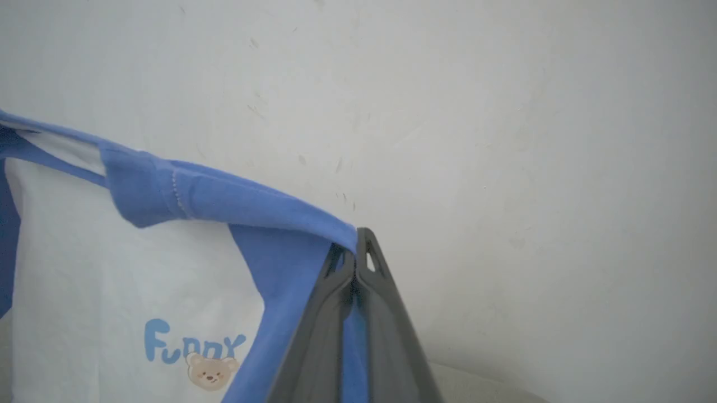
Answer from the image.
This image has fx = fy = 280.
What's the distance to pixel (453,221) from the camera position? 0.429 m.
What's the distance to pixel (513,209) from the camera position? 0.400 m.
What's the distance to pixel (547,282) from the camera position? 0.454 m.
